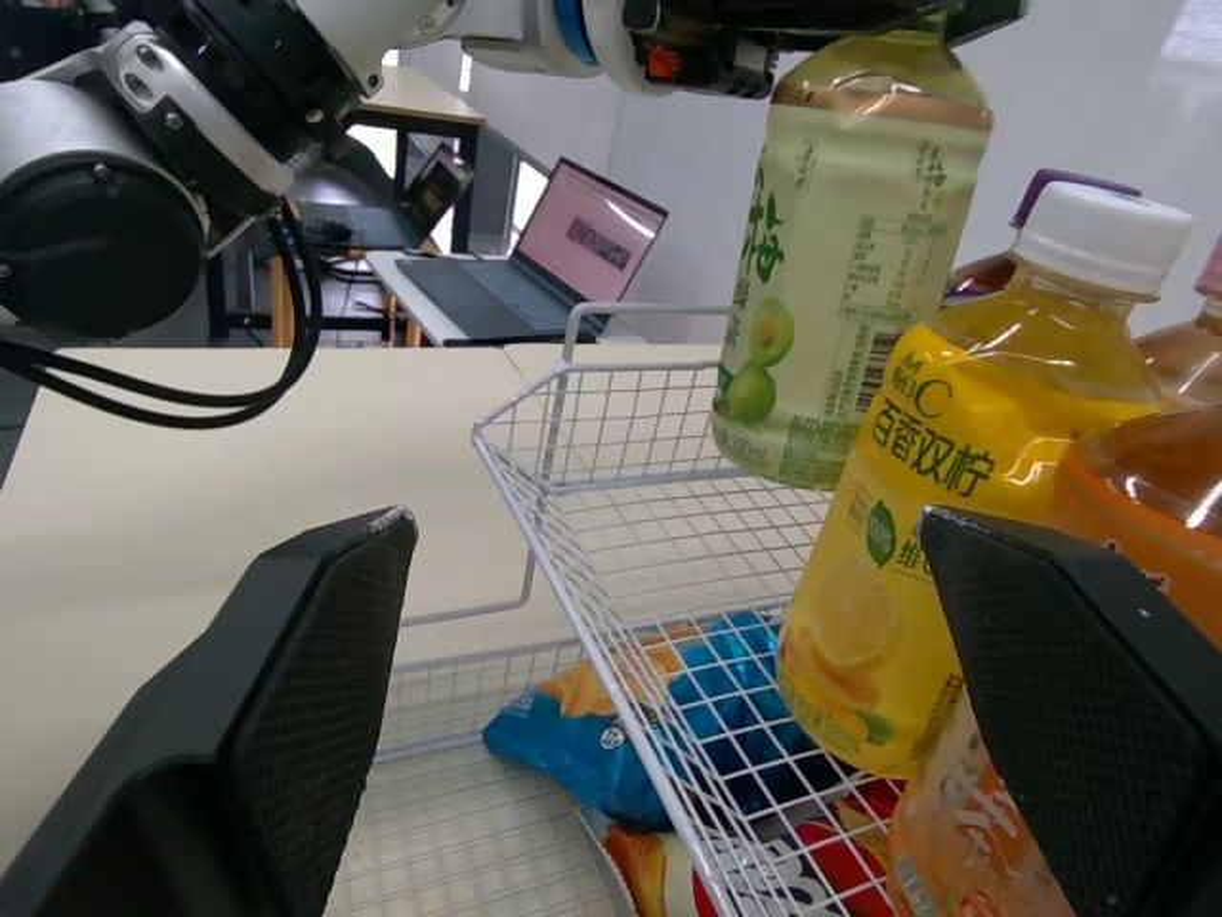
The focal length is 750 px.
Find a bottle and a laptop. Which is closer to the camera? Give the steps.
Bottle: at (1020, 371), depth ~ 16.0 cm
Laptop: at (587, 239), depth ~ 112.3 cm
Compare the depths: 16.0 < 112.3
Closer: bottle
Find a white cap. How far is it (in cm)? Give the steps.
Location: (1096, 237)
Edge pixels: (1088, 281), (1117, 194)
Size in pixels = sqrt((1117 - 1088)**2 + (281 - 194)**2) = 92 px
Real size ~ 1.8 cm
Distance = focal length * real size / size in pixels = 750 * 1.8 / 92 = 14.7 cm
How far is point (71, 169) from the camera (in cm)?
22.2
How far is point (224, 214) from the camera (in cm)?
26.9
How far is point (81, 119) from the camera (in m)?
0.233
